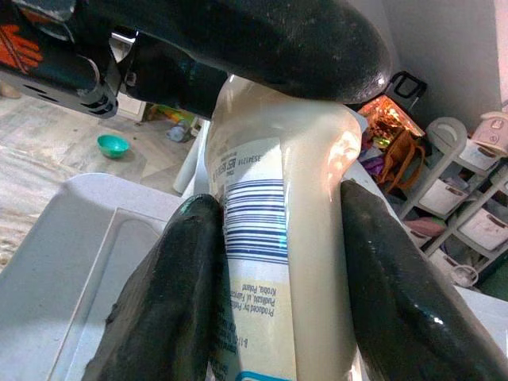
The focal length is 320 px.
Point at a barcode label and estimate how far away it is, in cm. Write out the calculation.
Location: (255, 209)
Endpoints: (255, 180), (255, 260)
Apparent span = 260 - 180 = 80 px
True span ≈ 1.8 cm
Depth = focal length · true span / apparent span = 320 · 1.8 / 80 = 7.2 cm
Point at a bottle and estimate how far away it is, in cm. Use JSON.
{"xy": [281, 151], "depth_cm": 7.5}
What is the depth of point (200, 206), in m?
0.077
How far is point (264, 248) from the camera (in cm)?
6.9
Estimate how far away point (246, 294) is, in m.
0.067
